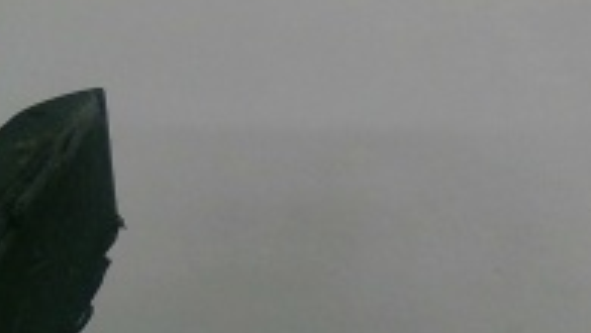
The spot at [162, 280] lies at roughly 16.0 centimetres from the camera.
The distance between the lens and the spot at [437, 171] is 18.2 centimetres.
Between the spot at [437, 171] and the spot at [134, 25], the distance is 10.9 centimetres.
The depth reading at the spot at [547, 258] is 16.6 centimetres.
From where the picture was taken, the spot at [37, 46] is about 20.9 centimetres away.
